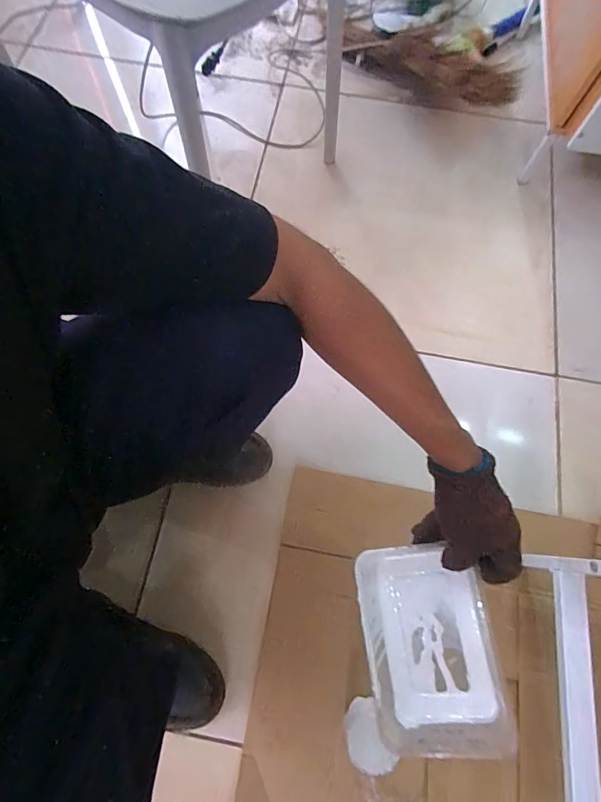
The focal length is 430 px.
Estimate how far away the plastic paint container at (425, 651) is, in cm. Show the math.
Opposite edges: (414, 545), (454, 758)
True size ~ 21.3 cm
Size in pixels = sqrt((454 - 414)**2 + (758 - 545)**2) = 217 px
Depth = focal length * true size / size in pixels = 430 * 21.3 / 217 = 42.2 cm
